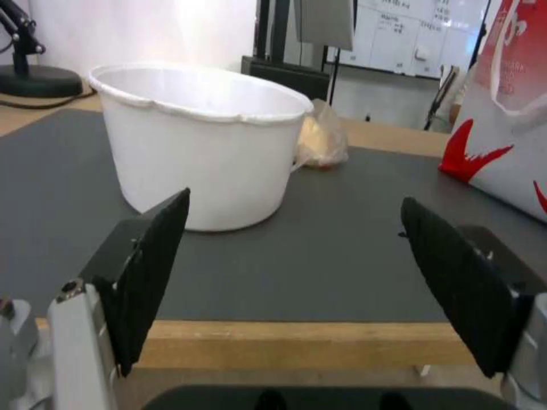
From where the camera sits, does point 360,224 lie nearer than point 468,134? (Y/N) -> Y
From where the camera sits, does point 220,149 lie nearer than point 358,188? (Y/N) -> Y
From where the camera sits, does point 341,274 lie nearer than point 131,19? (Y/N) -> Y
